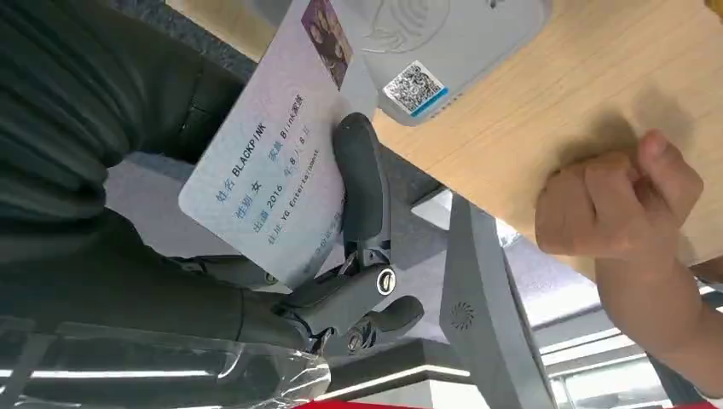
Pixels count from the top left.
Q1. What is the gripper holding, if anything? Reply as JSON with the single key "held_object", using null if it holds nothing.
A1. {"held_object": "printed card"}

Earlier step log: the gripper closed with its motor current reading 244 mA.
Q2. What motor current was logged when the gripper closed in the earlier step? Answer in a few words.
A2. 244 mA

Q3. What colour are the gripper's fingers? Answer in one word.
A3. Black

Q4. Checking: how far is the surface at <604, 111> from my camera right now?
A4. It's roughly 24.1 cm from the lens.

Q5. Can you tell me which is farther away, the surface at <661, 216> or the surface at <650, 37>?
A5. Farther: the surface at <661, 216>

Q6. Please tell me the depth of the fist at <613, 200> as seen from the camera.
A6. About 24.8 cm.

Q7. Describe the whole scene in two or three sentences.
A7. A black robotic gripper holds a pale printed novelty ID card with Chinese text and the name BLACKPINK, next to a grey-white device bearing a QR code sticker and a curved-wave symbol. The device sits on a light wooden surface, where a person's closed hand also rests. Grey flooring and bright lights or windows are visible in the background.

Q8. please estimate depth for the sensor at <425, 38>
A8. The depth is 16.2 cm.

